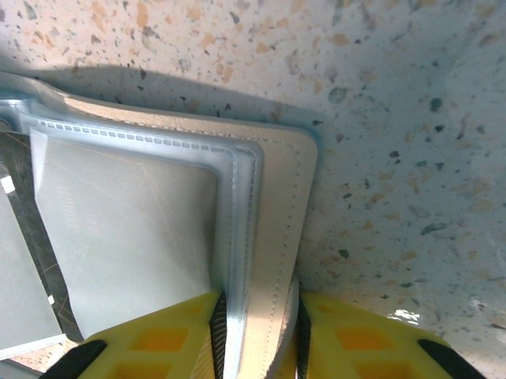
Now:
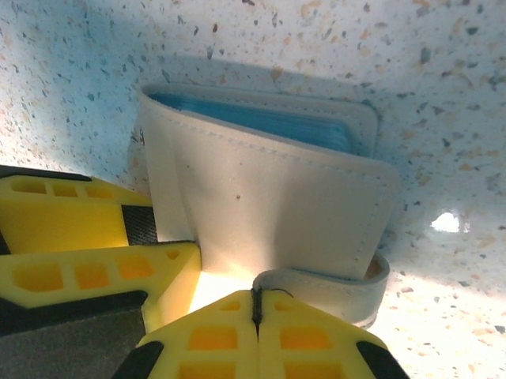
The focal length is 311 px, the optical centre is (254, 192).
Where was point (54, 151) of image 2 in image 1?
out of view
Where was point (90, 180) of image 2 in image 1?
out of view
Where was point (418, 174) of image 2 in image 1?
[218, 66]
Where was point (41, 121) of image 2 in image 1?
out of view
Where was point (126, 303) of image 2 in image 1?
moved
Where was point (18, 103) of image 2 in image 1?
out of view
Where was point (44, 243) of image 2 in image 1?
out of view
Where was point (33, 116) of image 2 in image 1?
out of view
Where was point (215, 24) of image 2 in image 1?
out of view
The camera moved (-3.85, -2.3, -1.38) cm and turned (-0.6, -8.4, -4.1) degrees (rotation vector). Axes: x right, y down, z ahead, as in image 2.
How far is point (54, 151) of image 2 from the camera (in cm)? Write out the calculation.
Match in image 1: out of view, so can't triangulate
Depth ≈ 15.4 cm
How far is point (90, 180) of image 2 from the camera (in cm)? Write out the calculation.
Match in image 1: out of view, so can't triangulate
Depth ≈ 12.6 cm
